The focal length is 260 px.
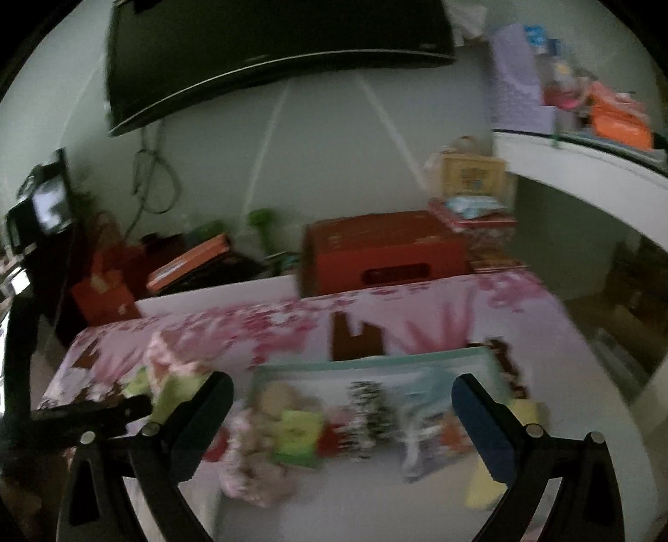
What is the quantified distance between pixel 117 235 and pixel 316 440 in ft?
2.306

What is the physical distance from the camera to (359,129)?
648 millimetres

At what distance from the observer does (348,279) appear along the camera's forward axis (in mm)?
544

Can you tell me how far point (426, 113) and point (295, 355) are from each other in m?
0.704

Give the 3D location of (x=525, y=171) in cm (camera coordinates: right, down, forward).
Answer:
(47.9, -26.8, 50.4)

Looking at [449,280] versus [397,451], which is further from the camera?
[449,280]

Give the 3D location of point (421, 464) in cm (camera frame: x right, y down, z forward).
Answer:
(8.1, 17.6, 18.3)

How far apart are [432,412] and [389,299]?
0.251 m

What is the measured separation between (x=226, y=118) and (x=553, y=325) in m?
0.886

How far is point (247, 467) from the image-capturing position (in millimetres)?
182

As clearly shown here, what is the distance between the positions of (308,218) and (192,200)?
36.8 centimetres

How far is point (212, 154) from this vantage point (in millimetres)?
652

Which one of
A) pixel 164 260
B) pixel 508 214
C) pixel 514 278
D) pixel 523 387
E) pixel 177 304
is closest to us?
pixel 523 387

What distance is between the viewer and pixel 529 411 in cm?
13.3

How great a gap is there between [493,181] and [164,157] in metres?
0.967

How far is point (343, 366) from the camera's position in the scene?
30.3cm

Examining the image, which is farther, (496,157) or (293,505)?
(496,157)

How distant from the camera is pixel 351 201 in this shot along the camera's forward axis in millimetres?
743

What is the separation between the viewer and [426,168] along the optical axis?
2.148 ft

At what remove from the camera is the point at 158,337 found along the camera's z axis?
0.906ft

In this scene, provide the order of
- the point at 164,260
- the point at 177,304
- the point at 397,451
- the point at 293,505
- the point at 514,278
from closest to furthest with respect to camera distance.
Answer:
the point at 293,505 < the point at 397,451 < the point at 514,278 < the point at 177,304 < the point at 164,260

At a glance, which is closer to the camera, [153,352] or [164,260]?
[153,352]

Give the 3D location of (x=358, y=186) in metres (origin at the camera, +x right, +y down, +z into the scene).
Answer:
(0.068, -0.243, 0.723)
